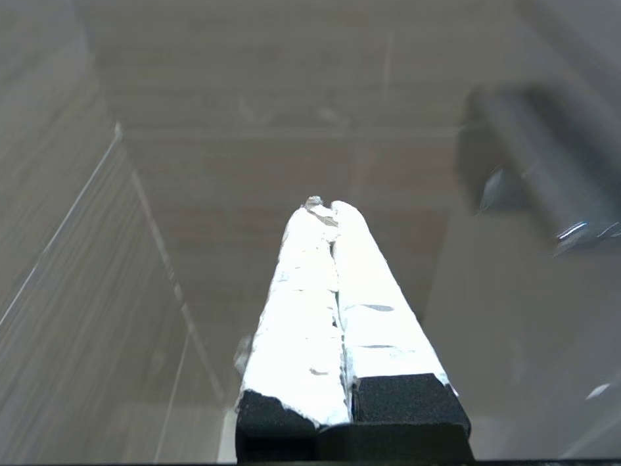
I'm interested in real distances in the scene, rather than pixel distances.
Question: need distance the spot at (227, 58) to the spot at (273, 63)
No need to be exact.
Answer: 38 mm

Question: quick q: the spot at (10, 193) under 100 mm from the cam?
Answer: No

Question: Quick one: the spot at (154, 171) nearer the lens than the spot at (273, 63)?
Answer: No

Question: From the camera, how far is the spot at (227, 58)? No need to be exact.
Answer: 346 mm

